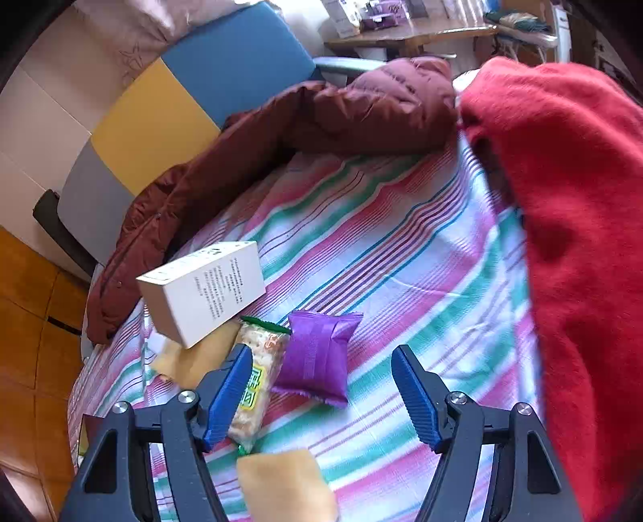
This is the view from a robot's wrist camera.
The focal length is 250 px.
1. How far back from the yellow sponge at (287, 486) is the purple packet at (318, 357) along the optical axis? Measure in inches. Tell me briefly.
Roughly 2.1 inches.
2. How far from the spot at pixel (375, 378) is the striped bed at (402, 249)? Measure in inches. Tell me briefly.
About 4.1 inches apart.
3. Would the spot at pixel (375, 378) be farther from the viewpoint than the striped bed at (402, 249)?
no
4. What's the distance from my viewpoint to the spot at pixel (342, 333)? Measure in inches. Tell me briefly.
Around 6.7 inches.
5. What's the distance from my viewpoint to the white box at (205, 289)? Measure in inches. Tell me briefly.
It's 6.9 inches away.
